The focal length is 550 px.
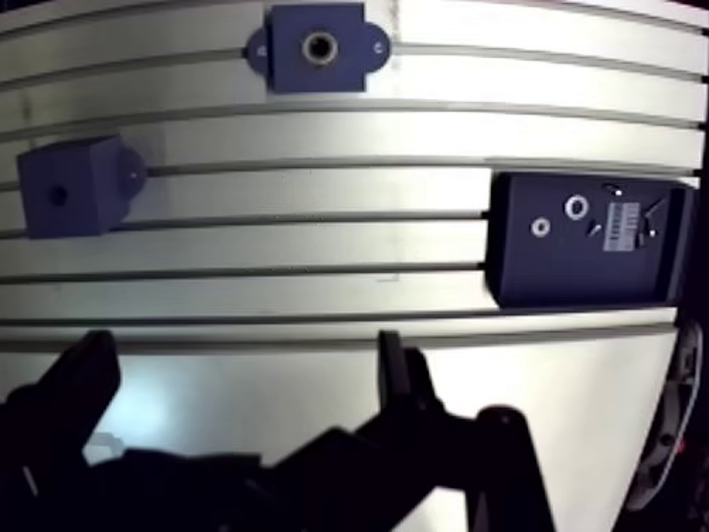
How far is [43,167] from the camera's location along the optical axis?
0.385 m

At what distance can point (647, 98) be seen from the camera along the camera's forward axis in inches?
17.90

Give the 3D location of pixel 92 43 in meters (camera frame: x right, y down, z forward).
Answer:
(-0.233, -0.202, 0.417)

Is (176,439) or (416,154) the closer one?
(416,154)

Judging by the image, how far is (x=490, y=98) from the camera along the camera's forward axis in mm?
453

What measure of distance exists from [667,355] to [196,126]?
554 mm

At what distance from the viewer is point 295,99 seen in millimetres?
451

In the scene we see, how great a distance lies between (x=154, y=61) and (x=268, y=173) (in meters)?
0.146

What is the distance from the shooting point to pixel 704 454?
178.6 cm

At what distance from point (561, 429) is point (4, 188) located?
0.658m

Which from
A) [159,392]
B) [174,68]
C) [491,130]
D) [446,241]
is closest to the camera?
[174,68]

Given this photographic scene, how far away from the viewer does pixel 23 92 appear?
1.399 ft

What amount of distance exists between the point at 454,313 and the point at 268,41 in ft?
1.011

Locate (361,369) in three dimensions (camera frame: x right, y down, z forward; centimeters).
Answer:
(0.7, 10.2, 52.9)

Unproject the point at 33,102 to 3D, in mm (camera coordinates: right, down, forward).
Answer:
(-302, -157, 430)

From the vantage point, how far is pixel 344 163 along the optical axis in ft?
1.557

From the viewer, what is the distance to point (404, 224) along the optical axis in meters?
0.491

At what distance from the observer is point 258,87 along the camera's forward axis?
0.442 metres

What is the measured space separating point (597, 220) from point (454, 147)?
160 mm

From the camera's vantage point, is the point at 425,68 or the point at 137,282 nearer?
the point at 425,68

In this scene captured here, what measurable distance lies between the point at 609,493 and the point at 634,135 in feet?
1.496

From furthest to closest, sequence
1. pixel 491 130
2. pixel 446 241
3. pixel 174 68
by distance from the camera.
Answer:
1. pixel 446 241
2. pixel 491 130
3. pixel 174 68

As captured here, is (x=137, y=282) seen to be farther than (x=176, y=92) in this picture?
Yes
